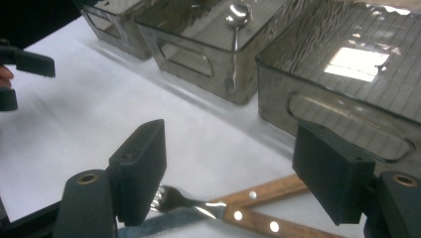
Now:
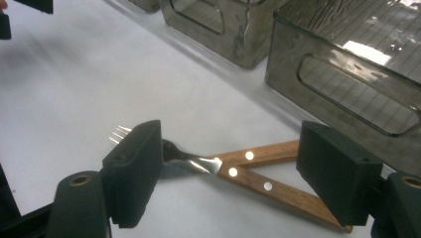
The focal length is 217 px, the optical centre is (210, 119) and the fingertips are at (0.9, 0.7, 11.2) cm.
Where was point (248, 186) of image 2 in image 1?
[255, 229]
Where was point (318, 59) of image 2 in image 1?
[303, 95]
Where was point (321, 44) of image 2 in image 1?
[303, 83]
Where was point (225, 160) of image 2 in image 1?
[229, 202]
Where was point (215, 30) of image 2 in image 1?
[206, 73]
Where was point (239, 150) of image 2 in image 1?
[242, 190]
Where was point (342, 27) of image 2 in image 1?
[324, 54]
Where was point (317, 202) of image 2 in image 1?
out of view
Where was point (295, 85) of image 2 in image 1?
[287, 118]
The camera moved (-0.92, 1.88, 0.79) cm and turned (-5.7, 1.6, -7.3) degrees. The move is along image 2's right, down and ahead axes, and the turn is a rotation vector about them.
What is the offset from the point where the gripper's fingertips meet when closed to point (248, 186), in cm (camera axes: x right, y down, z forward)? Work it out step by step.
Same point in image 1: (255, 229)
Lens distortion: small
Without the rotation = (255, 229) rotated by (5.7, -1.6, 7.3) degrees = (235, 207)
Shift in y = 207 - 186 = 21 px
Pixels from centre = 207 - 119 = 88 px
Depth = (focal length * move down - pixels from centre * move ahead) / shift = (217 * 1.88 - 88 * 0.79) / 21 = (407.96 - 69.52) / 21 = 338.44 / 21 = 16.1 cm
Right of the camera: about 2.9 cm
Down from the camera: about 5.1 cm
Offset = (right, down, depth) - fingertips = (2.9, 5.1, 16.1) - (0.9, 0.7, 11.2) = (2.0, 4.4, 4.9) cm
Between the fingers? no
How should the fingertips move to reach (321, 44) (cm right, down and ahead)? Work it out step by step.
Same point in image 1: (303, 83)
Lens distortion: small
Without the rotation = (303, 83) rotated by (5.7, -1.6, 7.3) degrees = (303, 73)
Shift in y = 73 - 44 = 29 px
Pixels from centre = 73 - 119 = -46 px
Depth = (focal length * move down - pixels from centre * move ahead) / shift = (217 * 1.88 - (-46) * 0.79) / 29 = (407.96 - (-36.34)) / 29 = 444.3 / 29 = 15.3 cm
Right of the camera = (x - centre x) * depth / focal length = (321 - 210) * 15.3 / 217 = 7.8 cm
Down from the camera = (y - centre y) * depth / focal length = (44 - 119) * 15.3 / 217 = -5.3 cm
Offset = (right, down, depth) - fingertips = (7.8, -5.3, 15.3) - (0.9, 0.7, 11.2) = (6.9, -6.0, 4.1) cm
Between the fingers? no
